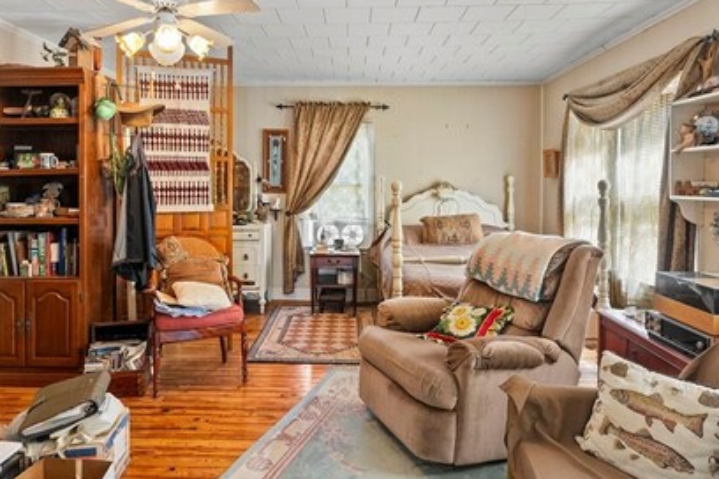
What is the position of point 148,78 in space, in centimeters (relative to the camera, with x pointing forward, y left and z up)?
(383, 178, 137)

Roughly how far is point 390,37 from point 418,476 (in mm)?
3153

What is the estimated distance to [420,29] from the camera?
3657mm

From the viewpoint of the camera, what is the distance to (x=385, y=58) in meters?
4.57

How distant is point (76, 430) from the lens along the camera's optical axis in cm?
218

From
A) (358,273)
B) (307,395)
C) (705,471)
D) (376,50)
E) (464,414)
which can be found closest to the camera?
(705,471)

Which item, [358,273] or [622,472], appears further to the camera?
[358,273]

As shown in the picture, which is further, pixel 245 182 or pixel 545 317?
pixel 245 182

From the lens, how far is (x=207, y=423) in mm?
2874

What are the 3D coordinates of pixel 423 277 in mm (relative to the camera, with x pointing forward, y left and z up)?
(4232, -537, -302)

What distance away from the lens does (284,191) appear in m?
5.78

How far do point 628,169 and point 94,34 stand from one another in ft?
13.4

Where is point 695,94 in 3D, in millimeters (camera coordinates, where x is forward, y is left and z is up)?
(2916, -1993, 882)

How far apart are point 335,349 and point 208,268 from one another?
125cm

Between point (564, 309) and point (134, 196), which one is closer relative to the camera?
point (564, 309)

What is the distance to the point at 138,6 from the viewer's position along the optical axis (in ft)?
7.78

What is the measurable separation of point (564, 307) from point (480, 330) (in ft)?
1.52

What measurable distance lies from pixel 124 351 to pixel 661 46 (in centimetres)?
433

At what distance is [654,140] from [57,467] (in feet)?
13.8

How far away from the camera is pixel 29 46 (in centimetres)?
365

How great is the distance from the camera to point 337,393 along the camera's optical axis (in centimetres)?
328

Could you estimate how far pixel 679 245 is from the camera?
128 inches

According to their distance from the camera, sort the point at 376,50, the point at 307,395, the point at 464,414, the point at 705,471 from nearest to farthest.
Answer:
the point at 705,471 < the point at 464,414 < the point at 307,395 < the point at 376,50
